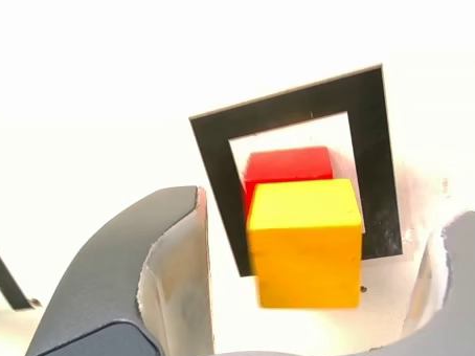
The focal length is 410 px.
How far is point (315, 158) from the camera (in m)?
0.200
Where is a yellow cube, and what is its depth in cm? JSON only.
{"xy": [303, 225], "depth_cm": 14.9}
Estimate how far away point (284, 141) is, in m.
0.216
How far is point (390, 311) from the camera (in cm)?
25.5
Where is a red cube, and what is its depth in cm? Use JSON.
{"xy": [299, 164], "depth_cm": 19.8}
